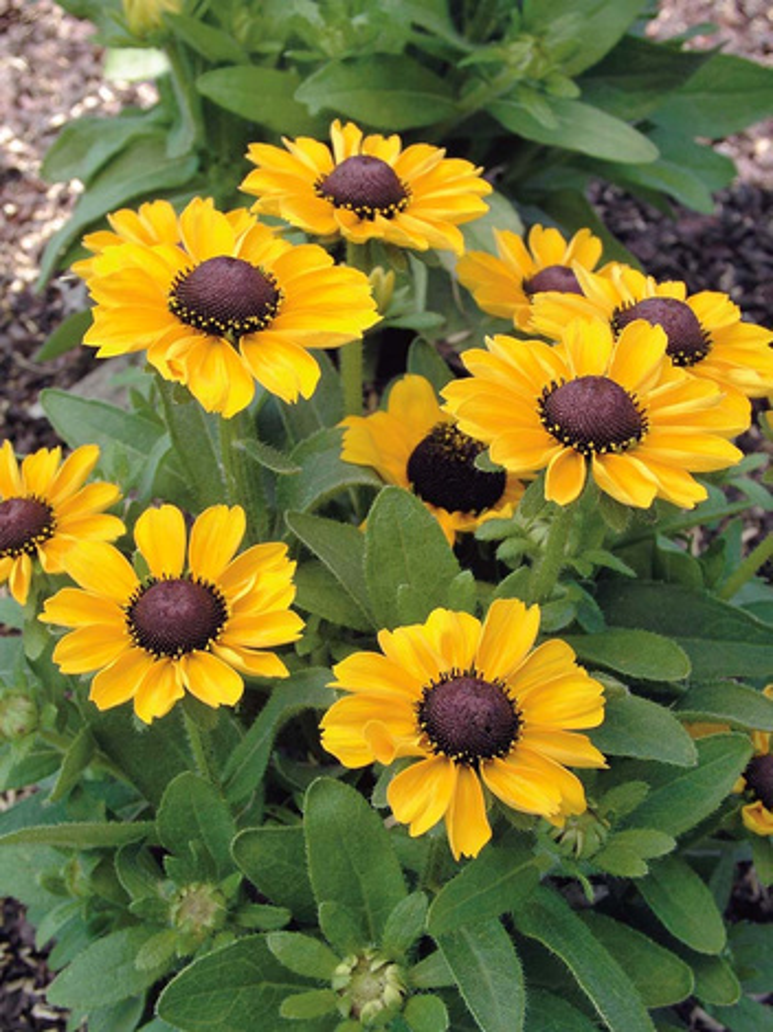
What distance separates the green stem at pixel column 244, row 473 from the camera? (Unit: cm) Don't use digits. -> fifty-seven centimetres
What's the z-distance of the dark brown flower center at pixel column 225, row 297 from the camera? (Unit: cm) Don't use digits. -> fifty centimetres
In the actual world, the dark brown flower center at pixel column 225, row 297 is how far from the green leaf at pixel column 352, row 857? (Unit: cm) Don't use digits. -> sixteen centimetres
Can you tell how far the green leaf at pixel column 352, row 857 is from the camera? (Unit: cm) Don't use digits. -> fifty-two centimetres
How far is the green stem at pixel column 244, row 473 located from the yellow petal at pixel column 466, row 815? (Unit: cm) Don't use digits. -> fifteen centimetres
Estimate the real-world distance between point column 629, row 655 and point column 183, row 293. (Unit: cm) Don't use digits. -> seventeen centimetres
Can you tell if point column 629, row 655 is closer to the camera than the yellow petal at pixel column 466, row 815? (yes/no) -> no
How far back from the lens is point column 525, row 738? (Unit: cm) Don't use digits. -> forty-eight centimetres
